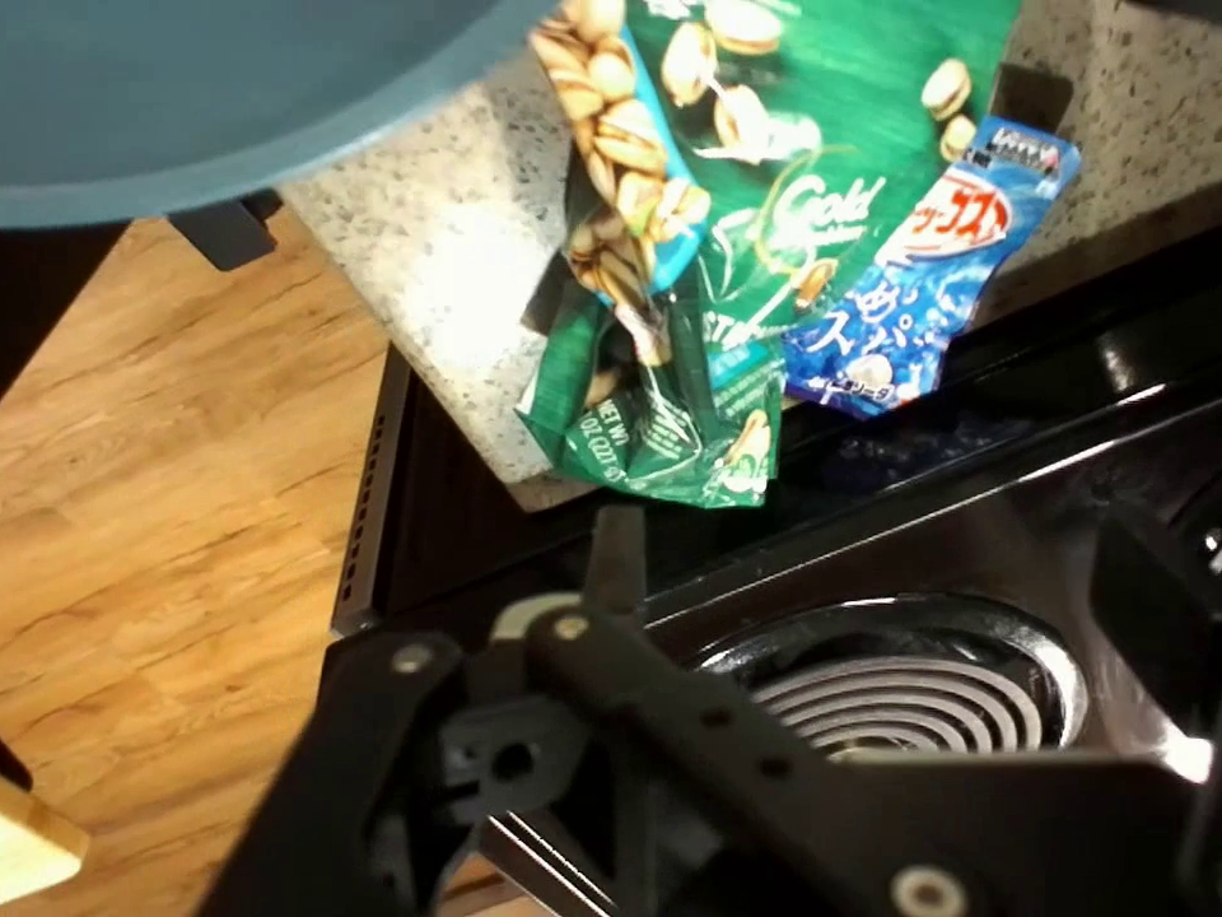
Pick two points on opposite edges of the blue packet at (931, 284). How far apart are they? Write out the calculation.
Real span: about 11.8 cm
Edge pixels: (821, 404), (1066, 141)
Span in the image = sqrt((1066 - 821)^2 + (404 - 141)^2) = 359 px
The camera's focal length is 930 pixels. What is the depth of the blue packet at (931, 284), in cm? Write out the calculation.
Depth = focal length * real span / span in the image = 930 * 11.8 / 359 = 30.6 cm
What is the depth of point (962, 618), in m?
0.376
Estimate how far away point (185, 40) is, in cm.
17.8
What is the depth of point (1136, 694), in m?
0.433
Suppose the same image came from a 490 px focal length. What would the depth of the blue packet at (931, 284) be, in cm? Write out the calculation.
Depth = focal length * real span / span in the image = 490 * 11.8 / 359 = 16.1 cm
